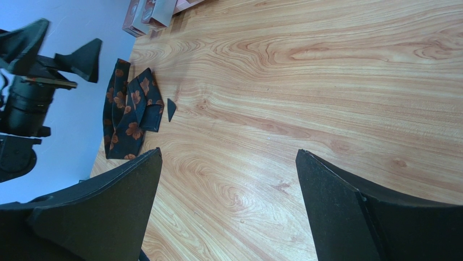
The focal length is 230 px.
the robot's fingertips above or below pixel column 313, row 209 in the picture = Above.
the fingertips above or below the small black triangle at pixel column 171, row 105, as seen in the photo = Below.
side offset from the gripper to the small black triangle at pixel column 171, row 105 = 11 cm left.
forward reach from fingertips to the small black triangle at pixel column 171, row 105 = 24 cm.
